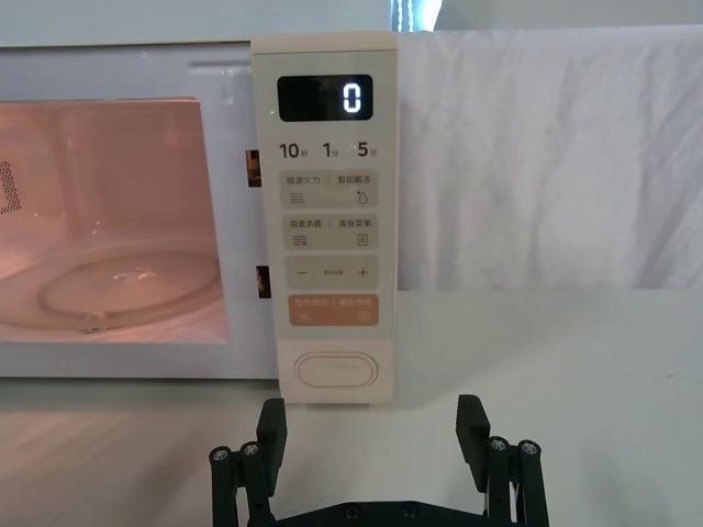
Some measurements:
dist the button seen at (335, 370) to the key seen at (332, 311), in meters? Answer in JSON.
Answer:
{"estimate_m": 0.045}
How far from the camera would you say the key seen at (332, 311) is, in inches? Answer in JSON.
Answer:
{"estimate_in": 11.0}
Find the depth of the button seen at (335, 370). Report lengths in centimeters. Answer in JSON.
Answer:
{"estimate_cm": 29.6}
